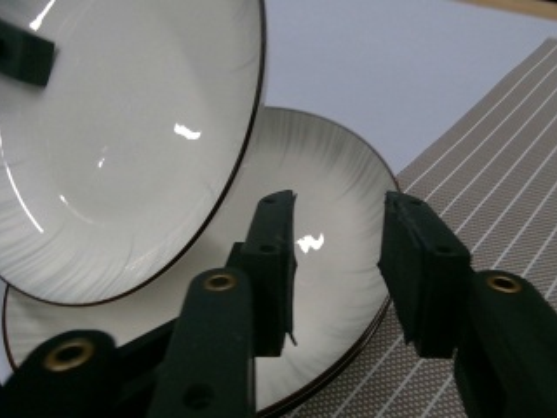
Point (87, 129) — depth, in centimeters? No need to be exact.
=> 19 cm
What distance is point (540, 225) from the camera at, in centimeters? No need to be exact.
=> 19 cm
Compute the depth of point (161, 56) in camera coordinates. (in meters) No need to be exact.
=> 0.17 m
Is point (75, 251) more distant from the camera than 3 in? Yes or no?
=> yes
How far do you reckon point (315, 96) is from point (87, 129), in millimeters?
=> 181 mm
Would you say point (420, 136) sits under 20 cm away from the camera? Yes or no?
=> no
